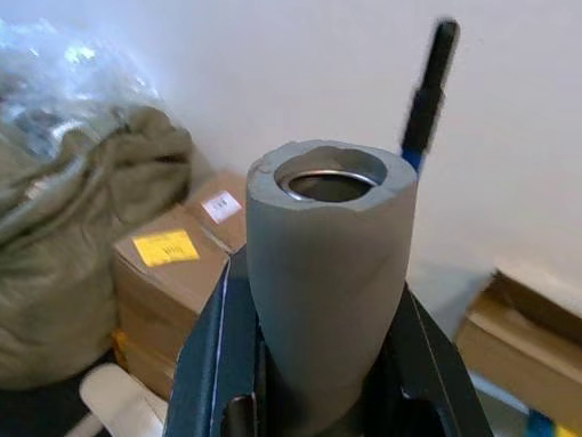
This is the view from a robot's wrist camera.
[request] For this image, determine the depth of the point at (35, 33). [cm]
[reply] The depth is 96.2 centimetres.
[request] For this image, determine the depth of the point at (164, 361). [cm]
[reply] The depth is 81.8 centimetres.
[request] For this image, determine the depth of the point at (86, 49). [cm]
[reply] The depth is 90.5 centimetres.
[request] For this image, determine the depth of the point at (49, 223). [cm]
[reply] The depth is 71.1 centimetres.
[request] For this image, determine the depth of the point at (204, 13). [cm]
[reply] The depth is 80.5 centimetres.
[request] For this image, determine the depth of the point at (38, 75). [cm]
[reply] The depth is 86.6 centimetres.
